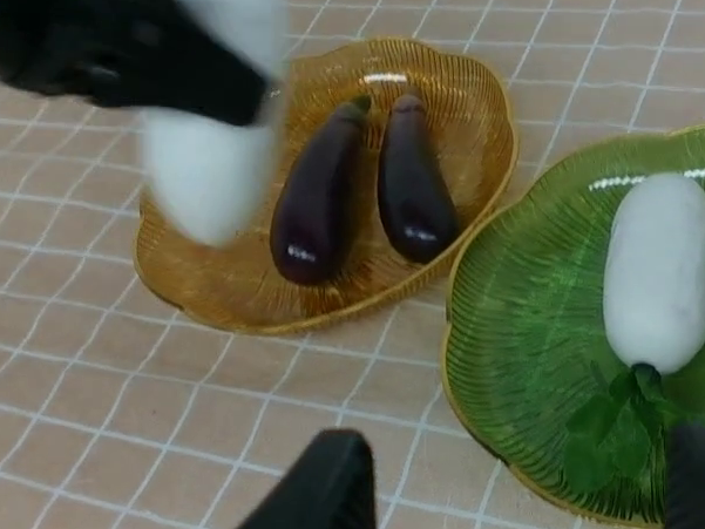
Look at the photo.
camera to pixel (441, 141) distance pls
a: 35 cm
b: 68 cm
b
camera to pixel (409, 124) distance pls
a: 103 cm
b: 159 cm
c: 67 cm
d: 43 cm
c
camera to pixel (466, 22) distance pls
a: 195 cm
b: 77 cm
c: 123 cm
b
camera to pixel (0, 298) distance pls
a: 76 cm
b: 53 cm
a
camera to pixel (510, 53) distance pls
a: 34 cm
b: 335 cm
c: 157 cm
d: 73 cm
d
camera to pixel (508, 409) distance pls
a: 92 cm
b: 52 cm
b
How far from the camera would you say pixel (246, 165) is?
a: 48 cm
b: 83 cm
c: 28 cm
a
